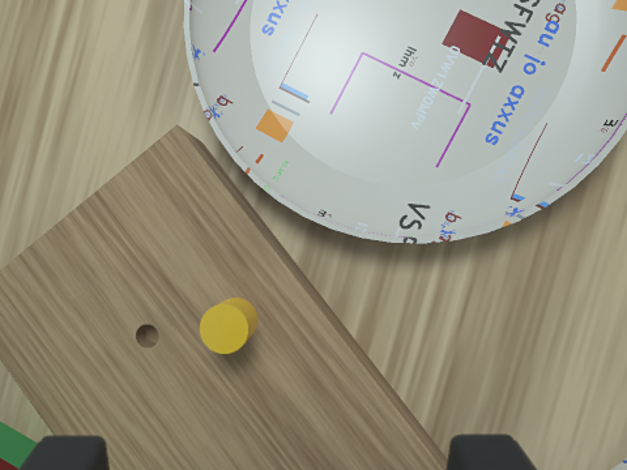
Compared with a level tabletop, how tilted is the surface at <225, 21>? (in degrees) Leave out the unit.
27

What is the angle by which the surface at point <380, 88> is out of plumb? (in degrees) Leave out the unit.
90

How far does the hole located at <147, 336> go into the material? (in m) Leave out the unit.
0.008

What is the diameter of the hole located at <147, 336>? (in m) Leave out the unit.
0.008

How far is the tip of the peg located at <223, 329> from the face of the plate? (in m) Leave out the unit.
0.017

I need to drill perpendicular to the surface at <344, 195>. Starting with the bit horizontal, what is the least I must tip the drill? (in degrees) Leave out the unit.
64

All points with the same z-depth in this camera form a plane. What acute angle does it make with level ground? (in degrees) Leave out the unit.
3

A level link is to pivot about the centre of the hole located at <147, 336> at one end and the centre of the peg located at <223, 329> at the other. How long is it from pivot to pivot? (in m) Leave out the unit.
0.030

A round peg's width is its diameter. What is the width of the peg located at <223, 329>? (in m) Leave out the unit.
0.014

